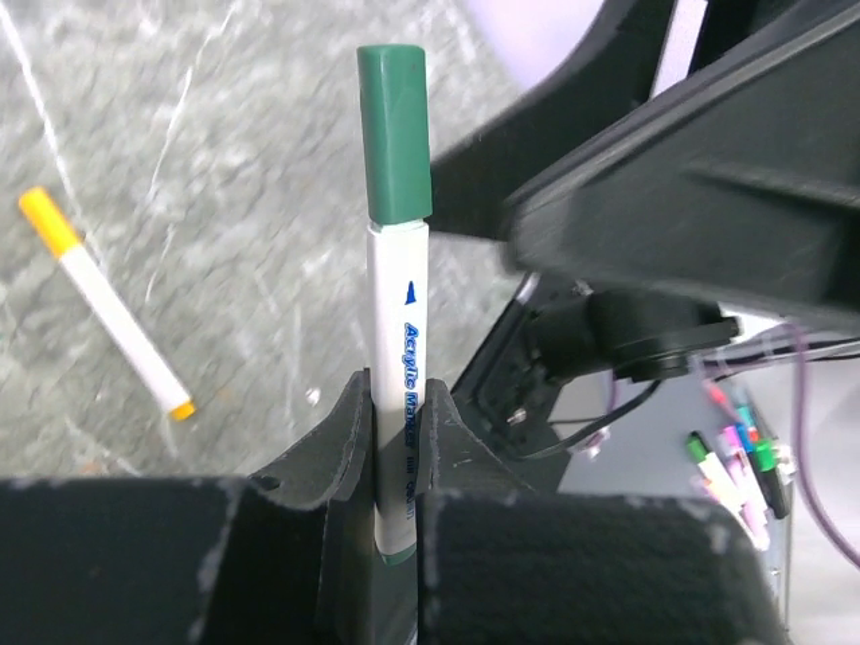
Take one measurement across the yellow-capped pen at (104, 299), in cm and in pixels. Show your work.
Real span ≈ 12.4 cm
Edges: (27, 191), (187, 417)
Span in the image = √((187 − 27)² + (417 − 191)²) = 277 px
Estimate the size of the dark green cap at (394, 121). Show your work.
Real span ≈ 3.0 cm
Edges: (390, 44), (401, 221)
Span in the image = √((401 − 390)² + (221 − 44)²) = 177 px
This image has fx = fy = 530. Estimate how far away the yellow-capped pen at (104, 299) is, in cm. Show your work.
Distance from the camera = focal length × real span / span in the image = 530 × 12.4 / 277 = 23.7 cm
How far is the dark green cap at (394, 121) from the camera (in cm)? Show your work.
Distance from the camera = focal length × real span / span in the image = 530 × 3.0 / 177 = 9.0 cm
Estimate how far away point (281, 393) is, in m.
0.29
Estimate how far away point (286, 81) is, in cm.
35.7
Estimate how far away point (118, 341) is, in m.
0.24
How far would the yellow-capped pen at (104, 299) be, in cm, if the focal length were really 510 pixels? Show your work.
Distance from the camera = focal length × real span / span in the image = 510 × 12.4 / 277 = 22.8 cm
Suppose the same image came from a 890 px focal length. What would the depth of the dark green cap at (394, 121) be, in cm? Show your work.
Distance from the camera = focal length × real span / span in the image = 890 × 3.0 / 177 = 15.1 cm
